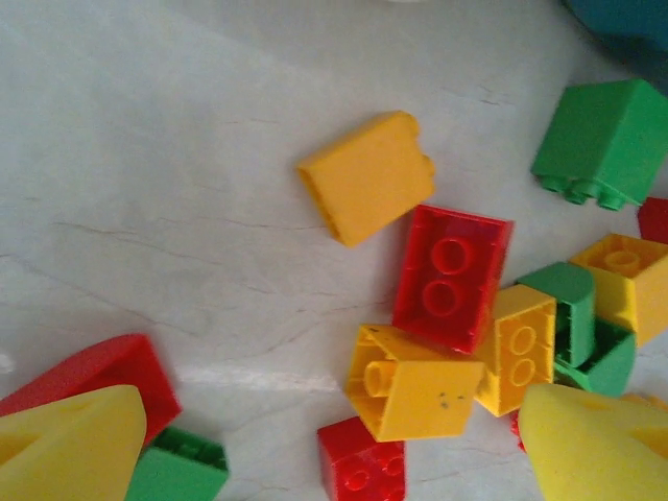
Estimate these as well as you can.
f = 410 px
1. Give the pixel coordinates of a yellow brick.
[418, 391]
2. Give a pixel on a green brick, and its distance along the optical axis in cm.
[600, 141], 15 cm
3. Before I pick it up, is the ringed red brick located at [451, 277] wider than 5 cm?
no
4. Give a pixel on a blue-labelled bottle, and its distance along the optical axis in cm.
I don't see a blue-labelled bottle.
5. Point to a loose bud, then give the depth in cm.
I don't see any loose bud in this image.
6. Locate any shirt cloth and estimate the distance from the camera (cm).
I'd need a view that shows the shirt cloth, and this one doesn't.
